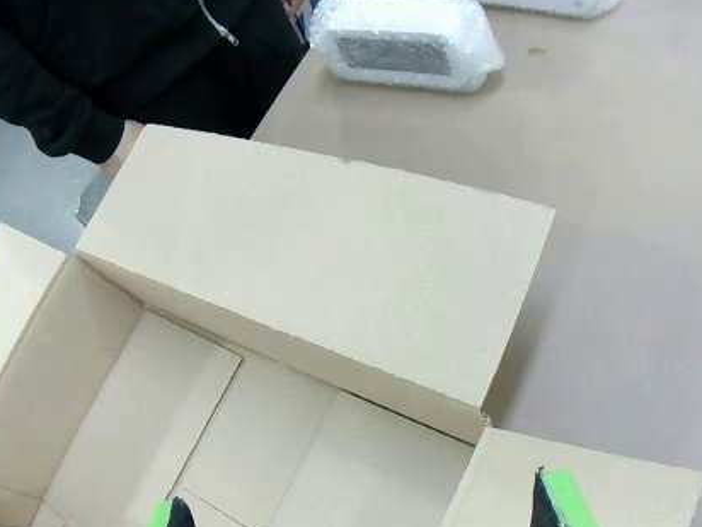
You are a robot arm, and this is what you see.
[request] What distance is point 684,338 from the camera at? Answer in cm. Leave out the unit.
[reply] 38.5
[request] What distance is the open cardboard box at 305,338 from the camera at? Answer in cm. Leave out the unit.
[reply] 35.6
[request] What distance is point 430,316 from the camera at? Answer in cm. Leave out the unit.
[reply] 33.5
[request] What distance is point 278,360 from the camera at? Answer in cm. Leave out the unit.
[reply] 46.9
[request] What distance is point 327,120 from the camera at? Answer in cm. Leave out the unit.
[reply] 58.7
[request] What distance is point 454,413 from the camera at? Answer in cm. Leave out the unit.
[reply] 34.0
